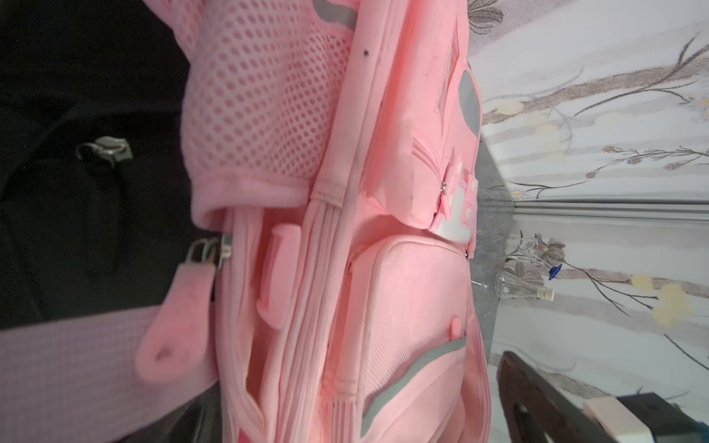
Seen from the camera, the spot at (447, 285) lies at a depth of 21 cm.
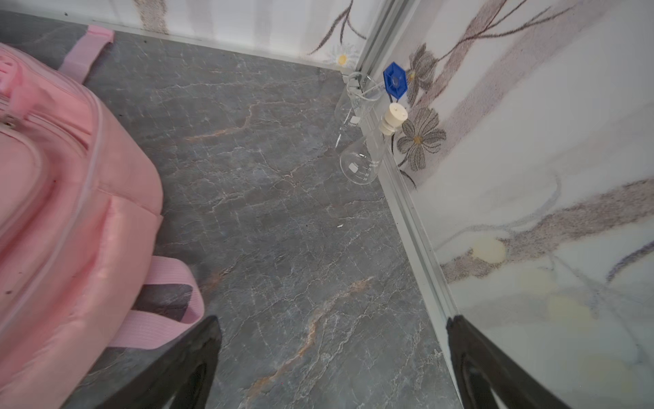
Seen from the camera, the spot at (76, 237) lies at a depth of 17 cm.
